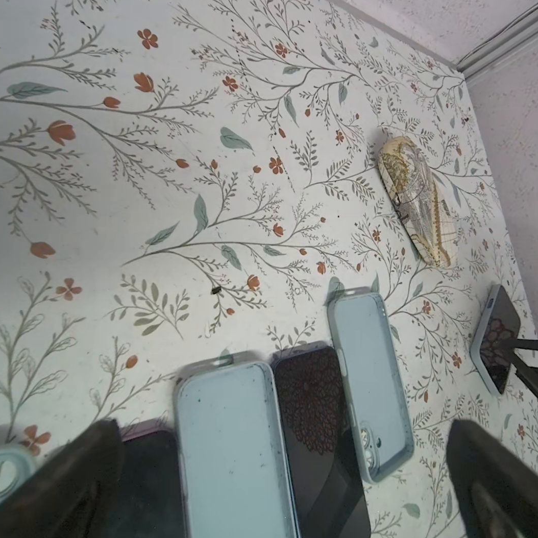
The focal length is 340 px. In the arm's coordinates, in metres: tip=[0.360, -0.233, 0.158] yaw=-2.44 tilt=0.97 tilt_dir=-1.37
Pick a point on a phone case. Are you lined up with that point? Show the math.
Phone case: pixel (356, 313)
Spot straight below the gripper: (150, 401)
Error right in the picture: about 0.180 m
Error up in the picture: about 0.065 m
Picture right, in the arm's axes = (cos(yaw), sin(yaw)) = (cos(-2.44), sin(-2.44)) = (-0.764, -0.645)
Picture up, in the arm's axes = (-sin(yaw), cos(yaw)) = (0.645, -0.764)
Move = error right * picture right + error up * picture up = 0.180 * (-0.764, -0.645) + 0.065 * (0.645, -0.764) = (-0.096, -0.166) m
New position = tip + move = (0.360, -0.233) + (-0.096, -0.166) = (0.264, -0.399) m
Length of the move = sqrt((-0.096)^2 + (-0.166)^2) = 0.192 m
Lined up (within 0.02 m)? 0.192 >= 0.02, so no
